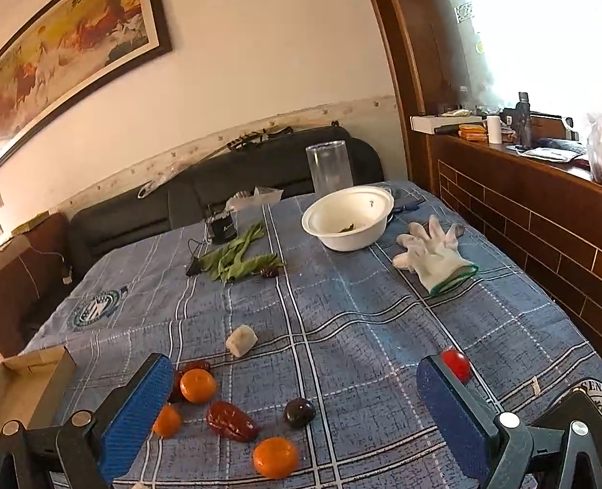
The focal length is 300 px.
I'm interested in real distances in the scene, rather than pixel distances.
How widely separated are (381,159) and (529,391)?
162.7 cm

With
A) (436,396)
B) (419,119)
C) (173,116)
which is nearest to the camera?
(436,396)

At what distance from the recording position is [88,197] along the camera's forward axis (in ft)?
5.236

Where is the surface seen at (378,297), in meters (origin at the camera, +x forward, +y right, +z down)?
(0.340, 0.093, 0.062)

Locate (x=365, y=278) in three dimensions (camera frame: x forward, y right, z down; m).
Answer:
(0.379, 0.085, 0.045)

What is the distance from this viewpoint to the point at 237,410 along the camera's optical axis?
217 millimetres

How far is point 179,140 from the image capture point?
1539mm

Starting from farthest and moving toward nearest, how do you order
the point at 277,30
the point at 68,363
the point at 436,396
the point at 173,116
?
the point at 173,116
the point at 277,30
the point at 68,363
the point at 436,396

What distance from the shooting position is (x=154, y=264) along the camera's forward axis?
0.611 metres

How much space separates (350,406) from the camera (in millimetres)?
220

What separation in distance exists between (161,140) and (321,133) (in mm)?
933

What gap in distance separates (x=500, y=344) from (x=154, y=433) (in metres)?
0.347

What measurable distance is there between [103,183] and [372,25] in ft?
6.230

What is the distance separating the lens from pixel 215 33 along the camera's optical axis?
4.231 feet

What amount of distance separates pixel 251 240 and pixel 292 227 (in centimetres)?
8.8

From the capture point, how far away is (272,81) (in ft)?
4.731

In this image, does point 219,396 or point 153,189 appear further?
point 153,189

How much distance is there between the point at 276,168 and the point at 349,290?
115.2cm

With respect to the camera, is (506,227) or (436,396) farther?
(506,227)

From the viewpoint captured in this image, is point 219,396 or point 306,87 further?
point 306,87

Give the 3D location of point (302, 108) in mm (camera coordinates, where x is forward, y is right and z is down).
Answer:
(1514, 14, -760)

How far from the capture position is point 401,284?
1.147 feet

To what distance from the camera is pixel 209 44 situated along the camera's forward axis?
1316 millimetres
